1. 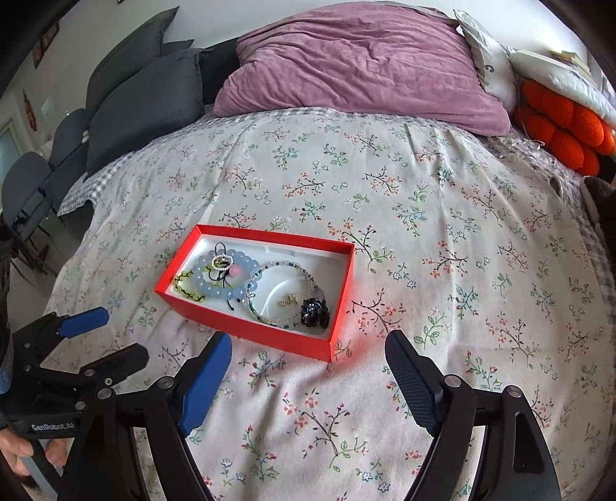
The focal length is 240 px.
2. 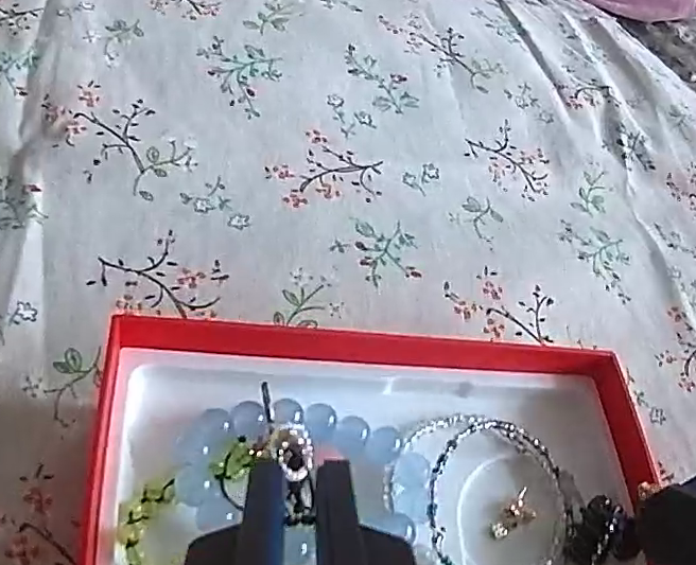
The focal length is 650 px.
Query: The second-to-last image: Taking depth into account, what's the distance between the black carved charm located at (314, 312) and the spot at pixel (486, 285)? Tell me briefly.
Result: Approximately 200 millimetres.
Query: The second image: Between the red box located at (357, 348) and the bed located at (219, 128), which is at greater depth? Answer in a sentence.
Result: The bed is more distant.
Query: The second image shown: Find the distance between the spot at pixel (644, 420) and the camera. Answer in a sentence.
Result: It's 280 millimetres away.
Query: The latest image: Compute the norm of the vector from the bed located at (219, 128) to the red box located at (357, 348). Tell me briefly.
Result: Around 157 millimetres.
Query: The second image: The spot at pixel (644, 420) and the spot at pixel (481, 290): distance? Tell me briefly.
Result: Close to 100 millimetres.
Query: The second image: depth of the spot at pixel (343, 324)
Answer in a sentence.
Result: I'd estimate 270 millimetres.
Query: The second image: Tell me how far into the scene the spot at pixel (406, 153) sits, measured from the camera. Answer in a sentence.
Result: The depth is 344 millimetres.
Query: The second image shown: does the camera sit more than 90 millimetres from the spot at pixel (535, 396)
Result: Yes
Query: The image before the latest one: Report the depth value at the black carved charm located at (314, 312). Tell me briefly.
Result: Depth: 177 millimetres.
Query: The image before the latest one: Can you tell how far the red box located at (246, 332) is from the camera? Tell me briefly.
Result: About 196 millimetres from the camera.
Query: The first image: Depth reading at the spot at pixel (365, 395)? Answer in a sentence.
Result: The camera is 175 millimetres from the spot at pixel (365, 395).
